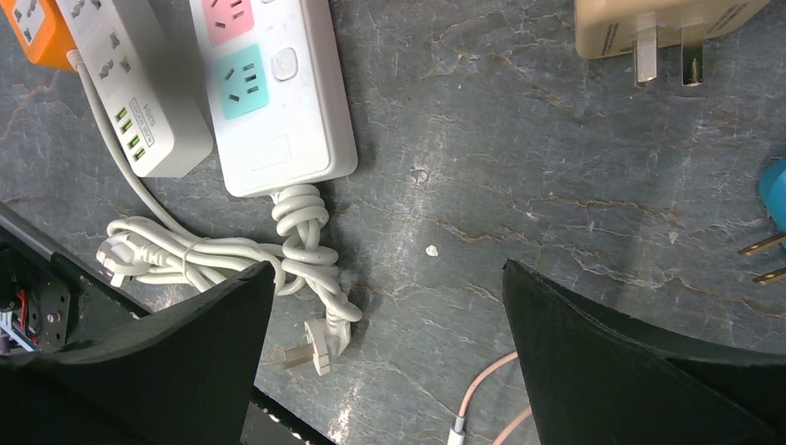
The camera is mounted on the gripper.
[request] State the position of the tan cube adapter relative to the fingertips of the gripper as x, y, z values in inches, with the camera axes being x right, y down, z forward.
[reply] (3.2, -3.3, -0.6)
[request] Using camera axes x right, y down, z forward, what displacement in inches would take the gripper's fingertips to the blue plastic plug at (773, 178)?
[reply] (5.6, -1.3, -0.1)
[request] hey, could you tell me where the white power strip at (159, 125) is compared to the gripper's fingertips? i'd like x, y, z in inches, with the camera's axes being x right, y down, z forward.
[reply] (-5.7, -3.1, 4.1)
